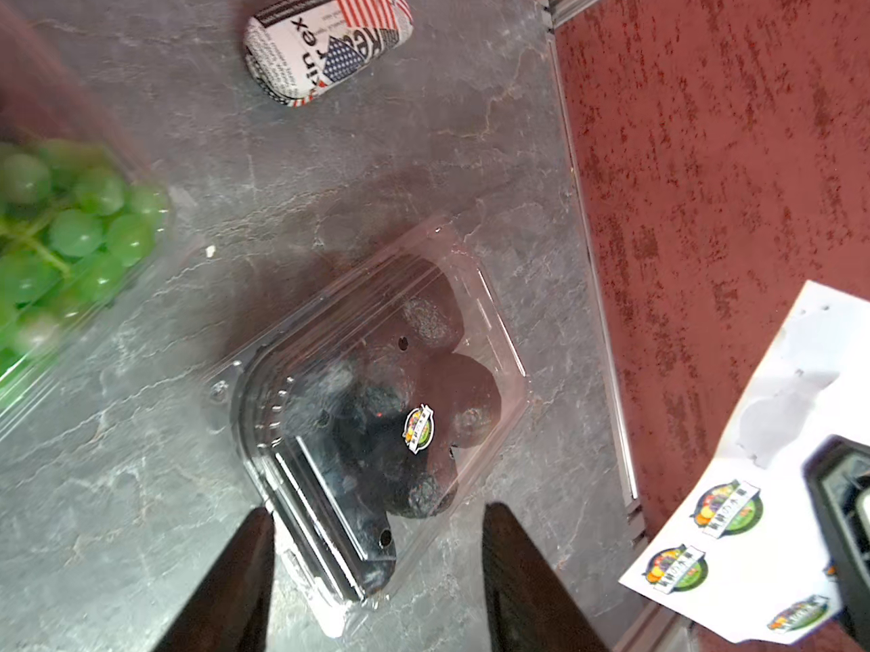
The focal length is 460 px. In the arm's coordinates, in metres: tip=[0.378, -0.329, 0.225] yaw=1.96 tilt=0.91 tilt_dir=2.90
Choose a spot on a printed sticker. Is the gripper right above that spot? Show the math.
Printed sticker: at (729, 514)
Going straight down, the gripper lands at: (156, 434)
Gap right in the image ≈ 0.124 m
Gap up in the image ≈ -0.012 m
Image right, in the arm's axes = (cos(yaw), sin(yaw)) = (cos(1.96), sin(1.96)) = (-0.379, 0.925)
Image up, in the arm's axes = (-sin(yaw), cos(yaw)) = (-0.925, -0.379)
Move = gap right * image right + gap up * image up = 0.124 * (-0.379, 0.925) + (-0.012) * (-0.925, -0.379) = (-0.036, 0.119) m
Target = tip + move = (0.378, -0.329) + (-0.036, 0.119) = (0.342, -0.210) m
Distance to move = sqrt((-0.036)^2 + 0.119^2) = 0.124 m
Lined up (within 0.02 m)? 0.124 >= 0.02, so no
